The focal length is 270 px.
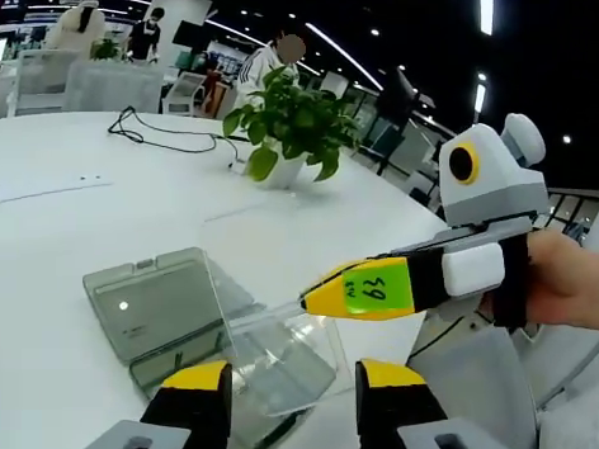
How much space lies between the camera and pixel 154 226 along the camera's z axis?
0.374 m

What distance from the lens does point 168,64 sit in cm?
299.6

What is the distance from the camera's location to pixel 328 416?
22.9 cm

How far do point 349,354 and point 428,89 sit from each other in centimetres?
570.8

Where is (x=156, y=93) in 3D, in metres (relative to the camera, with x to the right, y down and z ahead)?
(-0.606, -0.583, 0.939)

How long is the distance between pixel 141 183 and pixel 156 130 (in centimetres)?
41.8

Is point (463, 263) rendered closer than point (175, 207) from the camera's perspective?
Yes

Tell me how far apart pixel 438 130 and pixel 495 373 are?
5.962 m

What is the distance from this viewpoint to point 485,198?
0.139 meters

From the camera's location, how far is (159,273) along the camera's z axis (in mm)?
276

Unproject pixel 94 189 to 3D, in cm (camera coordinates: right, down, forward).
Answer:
(-36.6, -7.1, 37.5)

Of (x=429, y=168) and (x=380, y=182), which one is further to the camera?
(x=429, y=168)

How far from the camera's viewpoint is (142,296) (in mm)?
237

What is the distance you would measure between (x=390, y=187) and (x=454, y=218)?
152.0cm

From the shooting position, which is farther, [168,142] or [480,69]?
[480,69]

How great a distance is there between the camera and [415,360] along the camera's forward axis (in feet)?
1.135

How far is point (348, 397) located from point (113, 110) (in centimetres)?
123.5

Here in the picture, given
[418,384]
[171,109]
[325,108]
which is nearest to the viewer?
[418,384]

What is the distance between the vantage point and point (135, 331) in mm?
196

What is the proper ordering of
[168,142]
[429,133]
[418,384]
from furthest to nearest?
[429,133] → [168,142] → [418,384]

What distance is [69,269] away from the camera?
9.06 inches

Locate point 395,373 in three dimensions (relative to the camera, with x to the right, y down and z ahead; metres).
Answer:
(0.038, 0.057, 0.087)

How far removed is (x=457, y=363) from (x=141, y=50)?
4309 millimetres
